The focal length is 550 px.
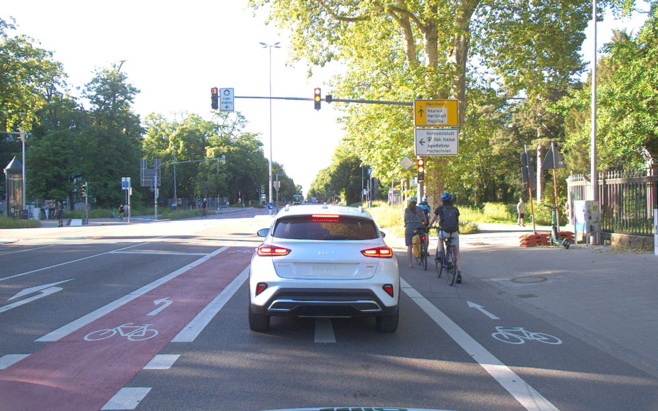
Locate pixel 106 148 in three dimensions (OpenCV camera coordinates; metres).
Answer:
(-24.95, -5.61, 60.67)

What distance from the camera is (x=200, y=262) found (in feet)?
46.2

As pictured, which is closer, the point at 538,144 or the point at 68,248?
the point at 68,248

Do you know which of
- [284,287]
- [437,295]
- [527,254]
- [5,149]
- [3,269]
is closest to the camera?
[284,287]

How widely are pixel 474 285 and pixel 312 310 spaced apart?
5.35m

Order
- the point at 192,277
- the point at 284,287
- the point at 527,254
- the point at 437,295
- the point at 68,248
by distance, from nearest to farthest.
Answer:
the point at 284,287 → the point at 437,295 → the point at 192,277 → the point at 527,254 → the point at 68,248

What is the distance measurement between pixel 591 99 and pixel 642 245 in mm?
5435

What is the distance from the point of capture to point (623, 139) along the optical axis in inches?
637

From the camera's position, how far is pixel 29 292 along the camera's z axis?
930 centimetres

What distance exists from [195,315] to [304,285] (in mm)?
2279

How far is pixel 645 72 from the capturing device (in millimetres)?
16554

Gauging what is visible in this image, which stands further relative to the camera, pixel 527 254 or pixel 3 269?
pixel 527 254

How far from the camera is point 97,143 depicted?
59.8m

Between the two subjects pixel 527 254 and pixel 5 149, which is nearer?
pixel 527 254

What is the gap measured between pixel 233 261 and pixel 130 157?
2201 inches

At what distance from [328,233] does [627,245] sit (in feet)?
38.8

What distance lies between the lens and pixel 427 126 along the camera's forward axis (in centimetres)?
2230

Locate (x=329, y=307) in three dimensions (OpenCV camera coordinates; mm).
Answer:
(-49, 1095, 6020)

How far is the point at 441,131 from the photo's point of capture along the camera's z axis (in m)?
22.4

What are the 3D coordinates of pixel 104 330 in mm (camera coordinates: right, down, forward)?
(-2717, 1444, 6543)

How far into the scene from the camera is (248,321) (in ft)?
20.5

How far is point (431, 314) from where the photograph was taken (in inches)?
306

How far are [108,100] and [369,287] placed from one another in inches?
2419
